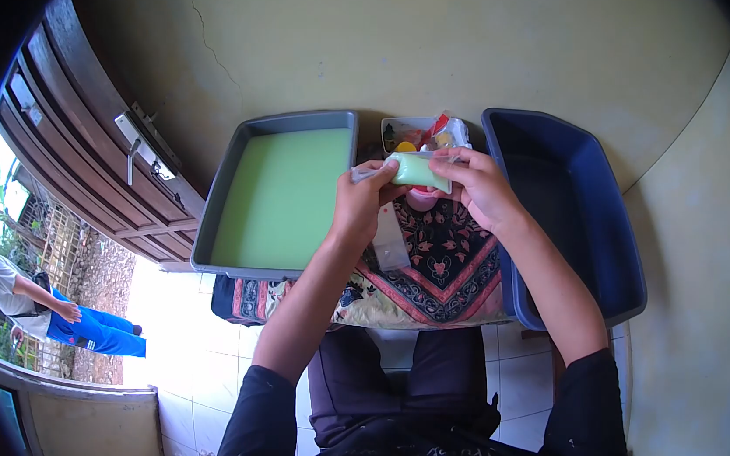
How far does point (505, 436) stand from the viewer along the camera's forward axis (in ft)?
2.714

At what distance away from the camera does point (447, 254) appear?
1.757 ft

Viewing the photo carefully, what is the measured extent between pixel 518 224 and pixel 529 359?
1.166 m

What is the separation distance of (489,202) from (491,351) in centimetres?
102.0

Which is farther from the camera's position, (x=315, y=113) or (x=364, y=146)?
(x=364, y=146)

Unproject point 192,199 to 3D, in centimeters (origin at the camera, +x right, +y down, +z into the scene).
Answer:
(-51.5, -9.2, 67.8)

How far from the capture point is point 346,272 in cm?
34.0

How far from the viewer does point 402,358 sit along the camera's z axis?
3.212ft

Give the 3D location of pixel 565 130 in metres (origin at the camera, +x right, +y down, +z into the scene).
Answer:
(0.512, -0.268, 0.521)

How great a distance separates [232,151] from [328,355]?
52.7 cm

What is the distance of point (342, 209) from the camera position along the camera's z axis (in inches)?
12.93

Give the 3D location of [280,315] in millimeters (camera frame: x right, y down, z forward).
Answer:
(-111, 113, 326)

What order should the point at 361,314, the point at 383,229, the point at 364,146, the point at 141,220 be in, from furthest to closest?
the point at 141,220
the point at 364,146
the point at 383,229
the point at 361,314

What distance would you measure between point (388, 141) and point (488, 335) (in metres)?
0.966

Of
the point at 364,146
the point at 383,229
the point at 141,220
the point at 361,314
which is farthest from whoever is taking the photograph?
the point at 141,220

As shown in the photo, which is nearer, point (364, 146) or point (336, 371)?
point (336, 371)

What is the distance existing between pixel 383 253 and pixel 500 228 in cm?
26.4

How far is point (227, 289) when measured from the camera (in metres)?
0.521

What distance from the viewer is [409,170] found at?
33.9cm

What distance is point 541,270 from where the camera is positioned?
0.870ft

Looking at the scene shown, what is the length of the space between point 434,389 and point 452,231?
37.1 cm

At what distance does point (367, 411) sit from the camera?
469mm

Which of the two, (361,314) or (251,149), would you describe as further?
(251,149)
